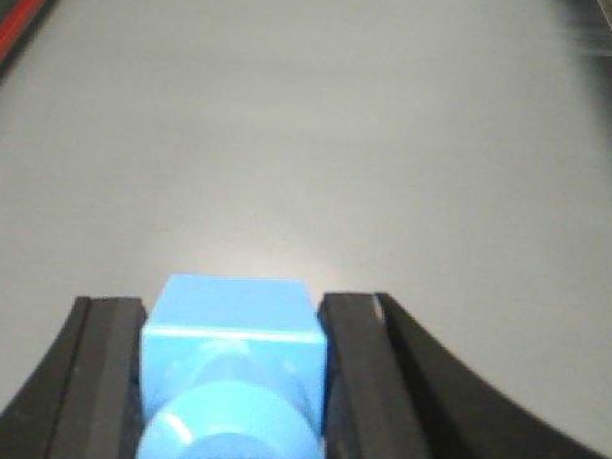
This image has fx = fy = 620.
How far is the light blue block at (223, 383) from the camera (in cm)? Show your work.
Real size ~ 3.3 cm
Edges: (139, 383), (325, 383)
Size in the image = 325 - 139 = 186 px
Depth = focal length * real size / size in the image = 620 * 3.3 / 186 = 11.0 cm
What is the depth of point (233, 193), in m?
1.598
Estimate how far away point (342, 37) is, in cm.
208.3
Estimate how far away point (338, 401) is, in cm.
10.1
